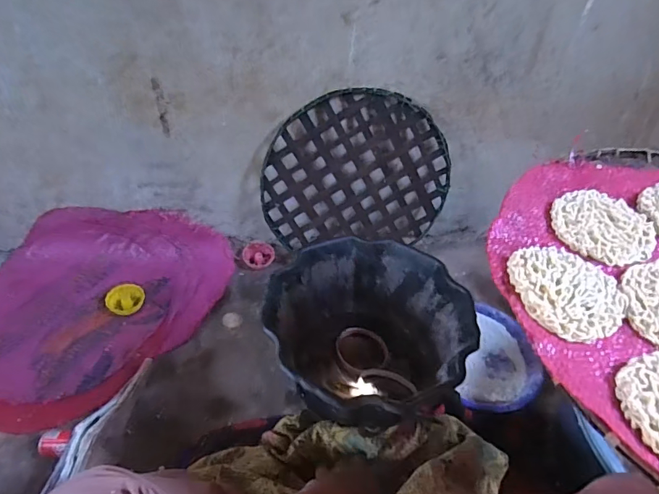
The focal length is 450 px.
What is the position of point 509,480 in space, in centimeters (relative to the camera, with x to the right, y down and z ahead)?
(25.4, 33.1, 63.6)

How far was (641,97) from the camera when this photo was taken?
0.843m

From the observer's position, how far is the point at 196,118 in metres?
0.748

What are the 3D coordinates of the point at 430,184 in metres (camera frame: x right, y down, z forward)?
(0.199, -0.122, 0.884)

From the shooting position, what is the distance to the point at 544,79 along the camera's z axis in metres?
0.798

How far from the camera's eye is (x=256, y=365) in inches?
30.14

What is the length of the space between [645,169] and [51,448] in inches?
30.29

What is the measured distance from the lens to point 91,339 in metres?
0.756

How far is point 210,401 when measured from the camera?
726 mm

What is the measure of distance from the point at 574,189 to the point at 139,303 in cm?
72.0

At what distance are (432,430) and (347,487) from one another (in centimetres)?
13.3

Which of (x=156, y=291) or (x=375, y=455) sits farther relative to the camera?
(x=156, y=291)

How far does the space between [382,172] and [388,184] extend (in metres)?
0.038

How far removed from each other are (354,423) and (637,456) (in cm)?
41.1

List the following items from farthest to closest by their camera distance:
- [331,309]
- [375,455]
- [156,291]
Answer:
[156,291] > [331,309] > [375,455]

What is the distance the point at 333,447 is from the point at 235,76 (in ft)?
1.867

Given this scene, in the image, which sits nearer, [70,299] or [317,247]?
[317,247]

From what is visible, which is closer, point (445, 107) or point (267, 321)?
point (267, 321)

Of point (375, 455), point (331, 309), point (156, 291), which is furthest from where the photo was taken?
point (156, 291)

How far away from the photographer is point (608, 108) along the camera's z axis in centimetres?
85.2

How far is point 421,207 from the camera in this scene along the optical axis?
2.994 ft

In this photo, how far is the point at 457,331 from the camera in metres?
0.615

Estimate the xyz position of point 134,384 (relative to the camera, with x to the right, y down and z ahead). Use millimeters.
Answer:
(-285, 201, 656)
